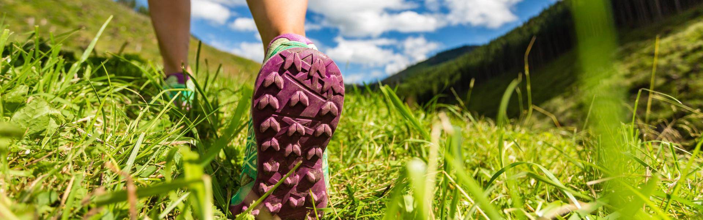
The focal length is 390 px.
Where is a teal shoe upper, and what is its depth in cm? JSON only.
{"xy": [251, 139], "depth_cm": 49.6}
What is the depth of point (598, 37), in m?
0.469
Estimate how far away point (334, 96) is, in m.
0.494
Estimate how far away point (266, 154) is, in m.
0.492
